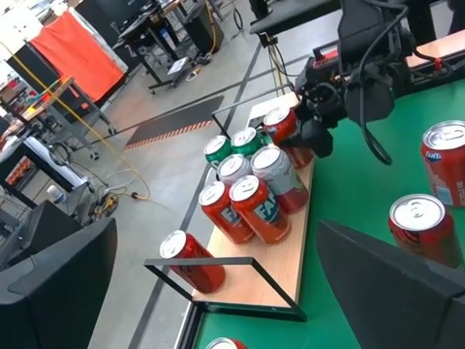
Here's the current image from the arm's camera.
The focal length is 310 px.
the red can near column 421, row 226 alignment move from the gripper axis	right: 25.5cm and down: 11.8cm
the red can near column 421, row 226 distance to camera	35.4cm
